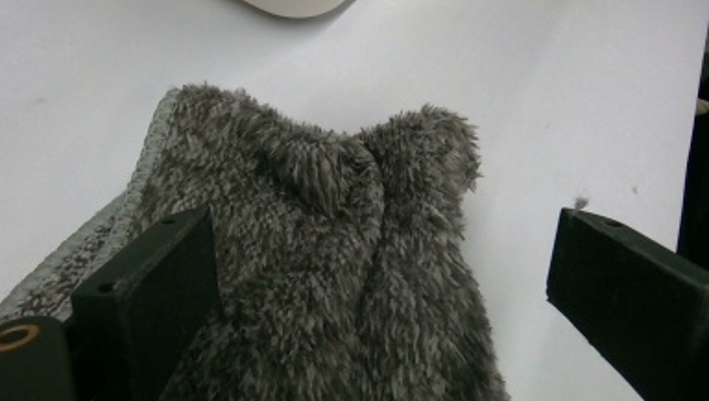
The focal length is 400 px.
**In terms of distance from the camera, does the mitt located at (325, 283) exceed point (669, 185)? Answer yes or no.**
no

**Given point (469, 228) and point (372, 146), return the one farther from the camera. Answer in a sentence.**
Looking at point (469, 228) and point (372, 146), the one further back is point (469, 228).

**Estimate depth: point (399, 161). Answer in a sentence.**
From the look of it, point (399, 161) is 0.123 meters from the camera.

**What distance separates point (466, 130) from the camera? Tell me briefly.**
From the lens, point (466, 130) is about 0.130 meters away.

